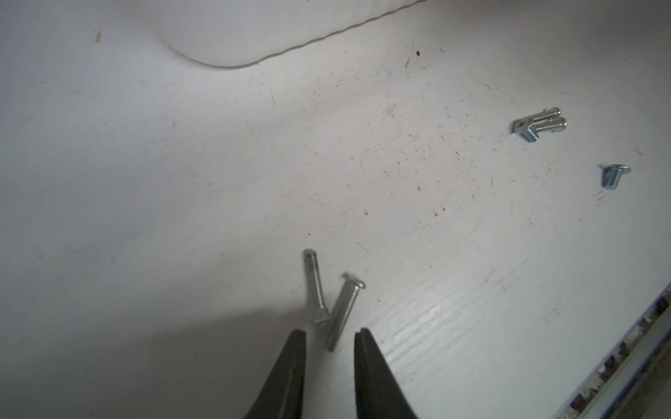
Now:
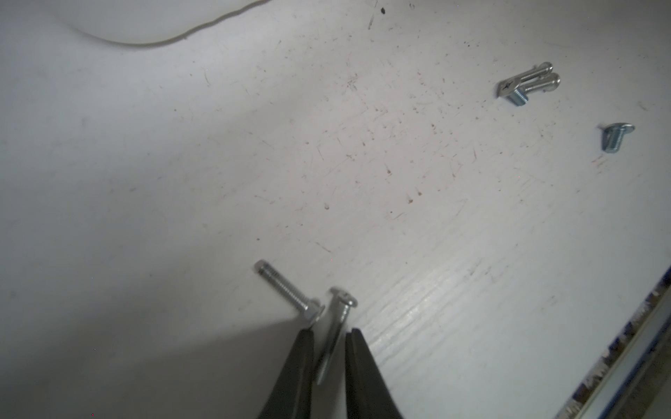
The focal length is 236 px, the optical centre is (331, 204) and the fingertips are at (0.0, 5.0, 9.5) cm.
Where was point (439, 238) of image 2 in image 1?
[459, 248]
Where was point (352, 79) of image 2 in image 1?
[390, 108]
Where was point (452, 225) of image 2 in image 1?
[470, 238]
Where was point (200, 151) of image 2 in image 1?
[265, 156]
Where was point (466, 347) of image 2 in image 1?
[479, 345]
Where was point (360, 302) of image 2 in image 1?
[390, 295]
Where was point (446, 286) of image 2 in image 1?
[464, 290]
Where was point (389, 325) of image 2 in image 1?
[415, 318]
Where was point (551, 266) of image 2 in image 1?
[554, 283]
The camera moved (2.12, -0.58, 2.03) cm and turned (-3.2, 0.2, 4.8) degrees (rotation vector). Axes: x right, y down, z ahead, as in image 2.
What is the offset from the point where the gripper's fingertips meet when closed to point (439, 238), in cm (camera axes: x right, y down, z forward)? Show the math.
Match in image 1: (459, 248)
Lens distortion: small
With the camera's turn undone = (459, 248) rotated by (3.2, -0.2, -4.8) degrees = (460, 224)
Parallax in x = 460 − 439 = 21 px
Pixels from centre = 460 − 331 = 129 px
Depth = (focal length × move right − pixels from centre × move ahead) ÷ parallax = (236 × 2.12 − 129 × 2.03) ÷ 21 = (500.32 − 261.87) ÷ 21 = 238.45 ÷ 21 = 11.4 cm
Right of the camera = (x − centre x) × depth ÷ focal length = (439 − 331) × 11.4 ÷ 236 = 5.2 cm
Down from the camera = (y − centre y) × depth ÷ focal length = (238 − 204) × 11.4 ÷ 236 = 1.6 cm
Offset = (right, down, depth) − fingertips = (5.2, 1.6, 11.4) − (0.0, 5.0, 9.5) = (5.2, -3.4, 1.9) cm
Between the fingers? no
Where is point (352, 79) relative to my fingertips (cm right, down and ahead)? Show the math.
Match in image 1: (390, 108)
Lens distortion: small
With the camera's turn undone = (390, 108) rotated by (3.2, -0.2, -4.8) degrees = (382, 88)
Parallax in x = 382 − 352 = 30 px
Pixels from centre = 382 − 331 = 51 px
Depth = (focal length × move right − pixels from centre × move ahead) ÷ parallax = (236 × 2.12 − 51 × 2.03) ÷ 30 = (500.32 − 103.53) ÷ 30 = 396.79 ÷ 30 = 13.2 cm
Right of the camera ≈ 1.2 cm
Down from the camera ≈ -6.6 cm
Offset = (right, down, depth) − fingertips = (1.2, -6.6, 13.2) − (0.0, 5.0, 9.5) = (1.2, -11.6, 3.7) cm
Between the fingers? no
